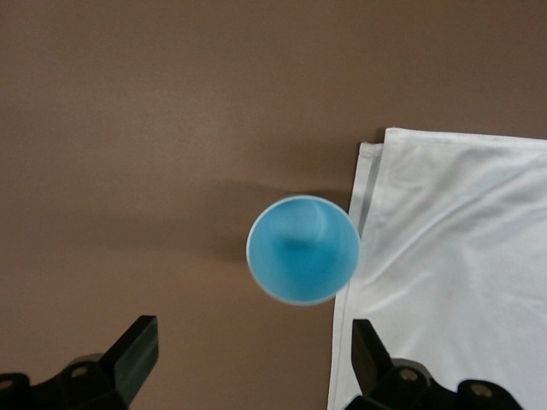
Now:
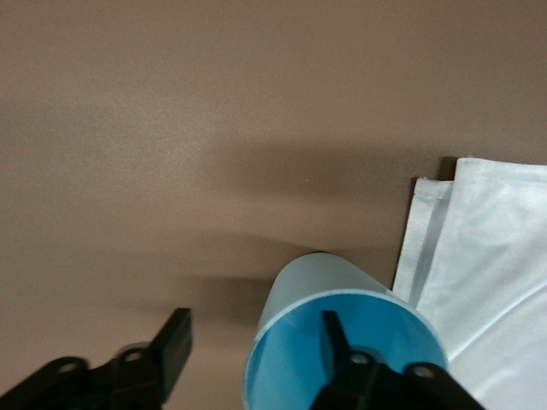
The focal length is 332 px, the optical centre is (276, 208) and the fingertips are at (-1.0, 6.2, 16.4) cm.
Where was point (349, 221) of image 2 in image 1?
[318, 172]
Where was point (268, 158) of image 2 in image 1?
[262, 131]
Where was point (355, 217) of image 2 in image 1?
[321, 169]
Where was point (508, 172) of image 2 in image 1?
[419, 136]
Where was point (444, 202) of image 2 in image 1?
[378, 158]
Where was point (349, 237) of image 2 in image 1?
[318, 183]
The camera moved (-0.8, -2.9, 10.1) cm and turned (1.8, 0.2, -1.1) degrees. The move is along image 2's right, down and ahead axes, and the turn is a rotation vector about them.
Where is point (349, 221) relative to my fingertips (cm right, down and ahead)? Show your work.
Match in image 1: (318, 172)
Lens distortion: small
Without the rotation = (318, 172) rotated by (-1.8, -0.2, 1.1) degrees = (317, 183)
Disparity in y = 183 - 221 = -38 px
Pixels from centre = 183 - 208 = -25 px
Depth = (focal length * move down - pixels from centre * move ahead) / disparity = (332 * (-2.9) - (-25) * 10.1) / (-38) = (-962.8 - (-252.5)) / (-38) = -710.3 / (-38) = 18.7 cm
Right of the camera = (x - centre x) * depth / focal length = (349 - 276) * 18.7 / 332 = 4.1 cm
Down from the camera = (y - centre y) * depth / focal length = (221 - 208) * 18.7 / 332 = 0.7 cm
Offset = (right, down, depth) - fingertips = (4.1, 0.7, 18.7) - (-1.0, 6.2, 16.4) = (5.1, -5.5, 2.3) cm
If I closed now, would that point be between the fingertips? no
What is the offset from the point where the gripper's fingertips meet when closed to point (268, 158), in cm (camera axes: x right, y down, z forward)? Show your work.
Match in image 1: (262, 131)
Lens distortion: small
Without the rotation = (262, 131) rotated by (-1.8, -0.2, 1.1) degrees = (262, 142)
Disparity in y = 142 - 158 = -16 px
Pixels from centre = 142 - 208 = -66 px
Depth = (focal length * move down - pixels from centre * move ahead) / disparity = (332 * (-2.9) - (-66) * 10.1) / (-16) = (-962.8 - (-666.6)) / (-16) = -296.2 / (-16) = 18.5 cm
Right of the camera = (x - centre x) * depth / focal length = (268 - 276) * 18.5 / 332 = -0.4 cm
Down from the camera = (y - centre y) * depth / focal length = (158 - 208) * 18.5 / 332 = -2.8 cm
Offset = (right, down, depth) - fingertips = (-0.4, -2.8, 18.5) - (-1.0, 6.2, 16.4) = (0.6, -9.0, 2.1) cm
If I closed now, would that point be between the fingertips? no
